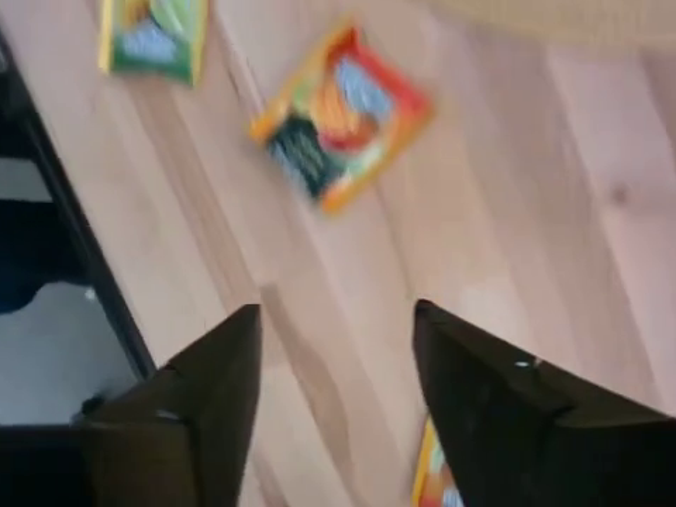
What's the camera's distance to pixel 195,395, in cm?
6 cm.
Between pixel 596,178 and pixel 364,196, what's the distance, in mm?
About 105 mm, straight-line.
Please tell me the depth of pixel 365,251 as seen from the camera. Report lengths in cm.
I'd say 25 cm.
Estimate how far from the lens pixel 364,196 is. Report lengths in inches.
Estimated at 9 in.
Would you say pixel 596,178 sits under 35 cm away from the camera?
yes
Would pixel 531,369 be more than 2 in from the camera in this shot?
yes
